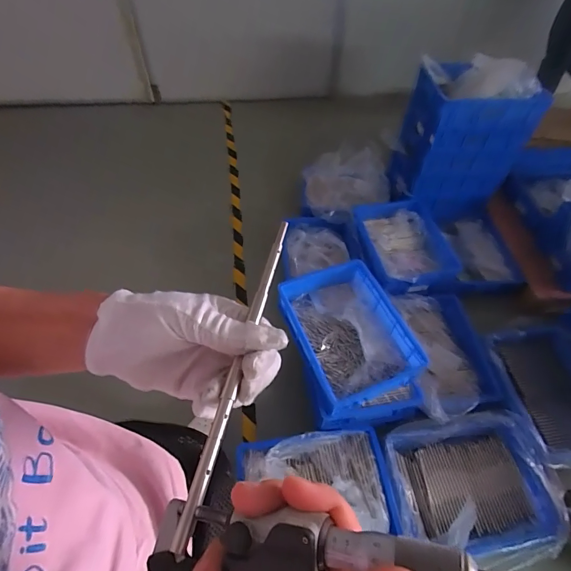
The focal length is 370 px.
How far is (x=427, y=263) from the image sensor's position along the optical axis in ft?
4.35

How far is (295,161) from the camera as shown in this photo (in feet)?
6.08

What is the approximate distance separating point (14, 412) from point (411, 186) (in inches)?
61.09

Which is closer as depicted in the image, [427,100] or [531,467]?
[531,467]

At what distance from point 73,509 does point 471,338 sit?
126.2 centimetres

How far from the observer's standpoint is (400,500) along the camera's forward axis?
95.6cm

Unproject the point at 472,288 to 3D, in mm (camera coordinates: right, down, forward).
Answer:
(713, 10, 1408)

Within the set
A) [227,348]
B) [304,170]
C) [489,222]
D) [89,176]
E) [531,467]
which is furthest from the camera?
[89,176]

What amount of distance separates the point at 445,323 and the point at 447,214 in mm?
492

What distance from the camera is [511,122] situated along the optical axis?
3.893 ft

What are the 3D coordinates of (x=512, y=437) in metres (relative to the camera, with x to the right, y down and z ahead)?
(0.644, 0.429, 1.049)

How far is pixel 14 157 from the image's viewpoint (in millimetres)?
1876

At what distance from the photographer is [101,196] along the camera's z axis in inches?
75.12

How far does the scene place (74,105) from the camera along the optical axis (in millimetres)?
1937

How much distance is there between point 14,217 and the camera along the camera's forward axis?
1.82 m

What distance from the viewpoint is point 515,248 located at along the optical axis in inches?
57.89

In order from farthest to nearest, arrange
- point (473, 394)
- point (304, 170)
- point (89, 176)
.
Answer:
point (89, 176)
point (304, 170)
point (473, 394)

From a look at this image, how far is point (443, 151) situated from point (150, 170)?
141.6cm

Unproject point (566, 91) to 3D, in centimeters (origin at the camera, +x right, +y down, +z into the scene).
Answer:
(148.7, -102.5, 192.2)

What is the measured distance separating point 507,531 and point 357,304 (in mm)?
695

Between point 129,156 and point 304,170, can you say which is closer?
point 304,170

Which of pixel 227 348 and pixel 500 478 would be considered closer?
pixel 227 348

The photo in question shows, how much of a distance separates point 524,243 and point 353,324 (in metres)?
0.85
